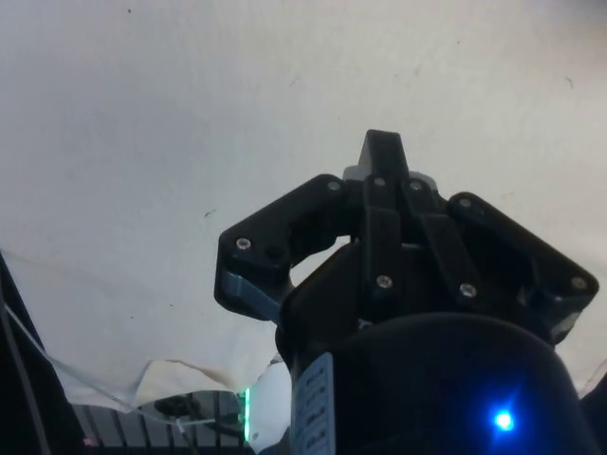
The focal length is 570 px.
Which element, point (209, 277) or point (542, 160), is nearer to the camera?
point (542, 160)

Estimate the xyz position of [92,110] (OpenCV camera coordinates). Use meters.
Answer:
(-0.177, -0.106, 0.485)

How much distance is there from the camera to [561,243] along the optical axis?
25.03 inches

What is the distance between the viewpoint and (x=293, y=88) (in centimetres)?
47.5

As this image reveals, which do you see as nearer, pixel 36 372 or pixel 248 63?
pixel 248 63

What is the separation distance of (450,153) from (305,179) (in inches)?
5.36

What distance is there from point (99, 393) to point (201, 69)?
57.0cm

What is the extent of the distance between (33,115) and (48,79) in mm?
42

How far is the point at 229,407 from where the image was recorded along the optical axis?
0.861m

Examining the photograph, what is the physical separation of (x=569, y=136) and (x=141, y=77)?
376 millimetres

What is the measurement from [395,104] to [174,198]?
22.9cm

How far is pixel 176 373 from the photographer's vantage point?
801 millimetres

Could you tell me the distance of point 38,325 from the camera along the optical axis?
0.722 metres

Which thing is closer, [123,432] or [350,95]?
[350,95]

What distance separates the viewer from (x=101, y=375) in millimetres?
817

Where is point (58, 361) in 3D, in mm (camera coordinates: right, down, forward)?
(-332, 167, 782)

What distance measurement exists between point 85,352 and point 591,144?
2.127 ft

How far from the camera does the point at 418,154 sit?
534 millimetres

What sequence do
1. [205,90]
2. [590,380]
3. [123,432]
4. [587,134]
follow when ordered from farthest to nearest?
1. [123,432]
2. [590,380]
3. [587,134]
4. [205,90]

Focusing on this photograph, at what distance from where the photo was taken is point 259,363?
77.1 centimetres

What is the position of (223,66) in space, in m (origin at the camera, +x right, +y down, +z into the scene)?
(-0.065, -0.135, 0.458)

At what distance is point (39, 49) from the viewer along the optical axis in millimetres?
442

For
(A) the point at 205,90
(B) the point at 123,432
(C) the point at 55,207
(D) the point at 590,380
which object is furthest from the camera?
(B) the point at 123,432
